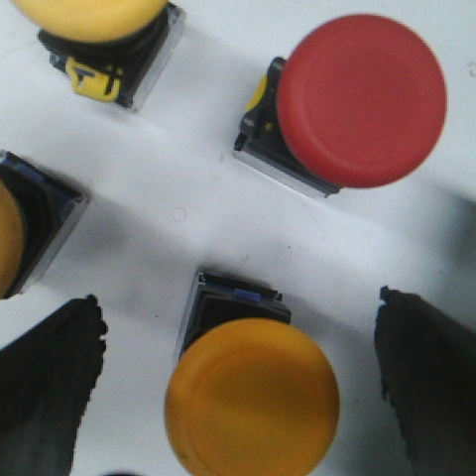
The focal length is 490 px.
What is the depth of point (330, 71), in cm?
10.7
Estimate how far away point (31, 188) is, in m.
0.139
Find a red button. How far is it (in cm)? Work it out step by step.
Position in the image: (362, 96)
Edge pixels: (278, 101), (445, 101)
Apparent size = 445 − 278 = 167 px
Physical size ≈ 3.8 cm
Distance = focal length × physical size ÷ apparent size = 490 × 3.8 ÷ 167 = 11.1 cm
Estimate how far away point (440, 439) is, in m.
0.089
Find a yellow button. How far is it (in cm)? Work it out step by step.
Position in the image: (252, 399)
Edge pixels: (166, 397), (338, 397)
Apparent size = 338 − 166 = 172 px
Physical size ≈ 3.8 cm
Distance = focal length × physical size ÷ apparent size = 490 × 3.8 ÷ 172 = 10.8 cm
